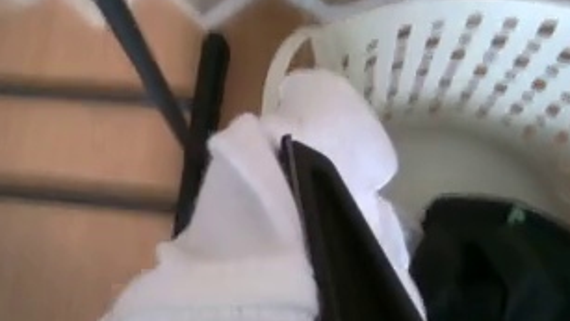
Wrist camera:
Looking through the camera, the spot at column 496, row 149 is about 86.2 centimetres away.
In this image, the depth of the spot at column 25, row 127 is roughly 93.0 centimetres.
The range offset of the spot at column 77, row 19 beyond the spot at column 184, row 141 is 19.7 centimetres.
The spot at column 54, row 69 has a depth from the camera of 96.4 centimetres.
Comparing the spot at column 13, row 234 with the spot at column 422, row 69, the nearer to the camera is the spot at column 422, row 69.
